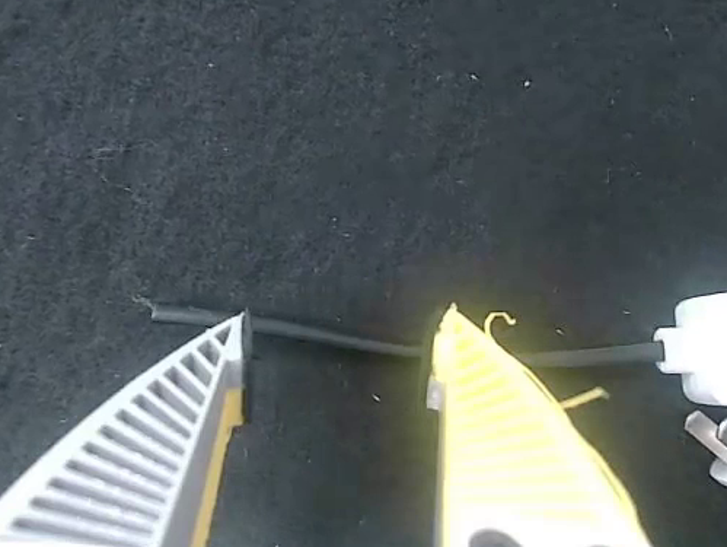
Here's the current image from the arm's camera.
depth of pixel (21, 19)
17.1 cm
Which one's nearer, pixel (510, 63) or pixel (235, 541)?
pixel (235, 541)
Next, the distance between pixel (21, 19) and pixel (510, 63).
13.6 cm
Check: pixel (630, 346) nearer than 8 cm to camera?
no
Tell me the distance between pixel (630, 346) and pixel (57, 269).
14.7 cm
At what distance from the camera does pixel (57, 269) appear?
16.2 cm
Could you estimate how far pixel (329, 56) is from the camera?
18.2 cm
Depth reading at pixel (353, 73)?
18.2 cm
